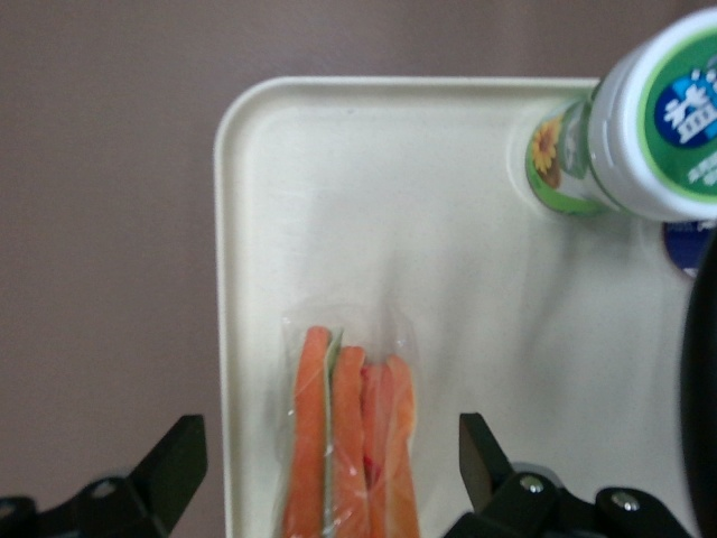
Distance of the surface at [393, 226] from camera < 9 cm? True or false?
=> false
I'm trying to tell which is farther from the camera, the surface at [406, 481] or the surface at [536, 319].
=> the surface at [536, 319]
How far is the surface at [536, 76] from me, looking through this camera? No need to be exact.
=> 19 cm
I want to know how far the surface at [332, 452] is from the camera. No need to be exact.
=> 16 cm
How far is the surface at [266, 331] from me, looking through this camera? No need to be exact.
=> 21 cm
